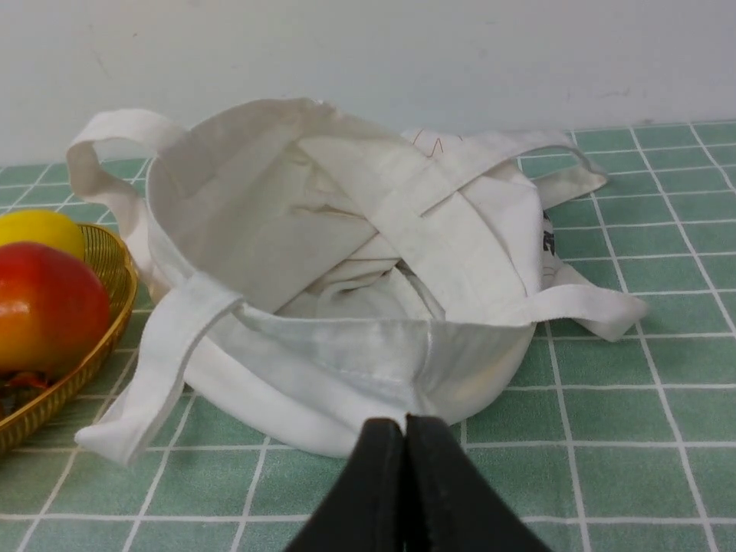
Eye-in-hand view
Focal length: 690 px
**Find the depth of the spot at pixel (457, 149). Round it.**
The depth is 44 centimeters.

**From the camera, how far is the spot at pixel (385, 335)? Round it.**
Estimated at 28 centimeters.

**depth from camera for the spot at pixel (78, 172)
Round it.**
Estimated at 42 centimeters.

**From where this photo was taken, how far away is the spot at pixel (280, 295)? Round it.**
The depth is 42 centimeters.

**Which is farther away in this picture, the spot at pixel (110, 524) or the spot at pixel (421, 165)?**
The spot at pixel (421, 165) is deeper.

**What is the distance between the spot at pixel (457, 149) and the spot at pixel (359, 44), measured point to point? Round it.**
About 23 centimeters apart.

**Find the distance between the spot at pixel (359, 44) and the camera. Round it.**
I'd say 62 centimeters.

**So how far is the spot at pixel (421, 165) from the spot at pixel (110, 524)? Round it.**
Best guess: 27 centimeters.

